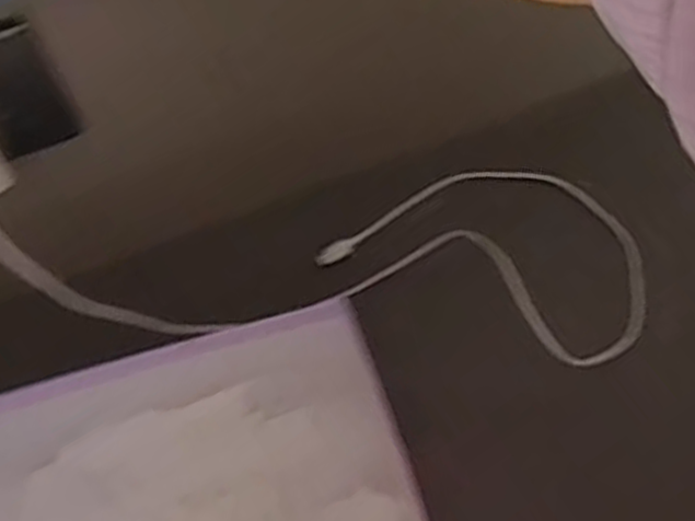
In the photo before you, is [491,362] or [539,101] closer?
[491,362]

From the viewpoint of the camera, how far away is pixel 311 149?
0.622 metres

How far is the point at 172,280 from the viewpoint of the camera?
0.588 metres

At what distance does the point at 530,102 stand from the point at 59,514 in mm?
422

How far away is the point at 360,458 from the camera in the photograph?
0.516 m

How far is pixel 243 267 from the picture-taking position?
612 millimetres

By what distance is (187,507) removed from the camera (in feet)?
1.705

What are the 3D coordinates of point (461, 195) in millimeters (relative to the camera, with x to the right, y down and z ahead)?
(85, -49, 636)

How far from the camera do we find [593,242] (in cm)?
60.3

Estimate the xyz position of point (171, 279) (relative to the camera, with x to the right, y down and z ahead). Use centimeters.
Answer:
(-12.2, 1.3, 58.7)

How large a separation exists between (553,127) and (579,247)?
0.093m

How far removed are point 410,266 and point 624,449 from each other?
16.9 centimetres

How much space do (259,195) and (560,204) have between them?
0.218 m

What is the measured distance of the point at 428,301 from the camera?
0.541 metres

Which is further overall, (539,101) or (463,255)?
(539,101)

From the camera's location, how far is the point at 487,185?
2.090ft

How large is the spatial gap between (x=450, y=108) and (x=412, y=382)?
0.212 m

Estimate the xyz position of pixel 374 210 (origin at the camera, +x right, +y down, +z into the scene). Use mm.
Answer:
(21, -38, 646)

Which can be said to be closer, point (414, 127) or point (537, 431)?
point (537, 431)

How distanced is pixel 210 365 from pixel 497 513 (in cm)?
19.7

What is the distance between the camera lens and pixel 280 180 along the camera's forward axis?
620 mm
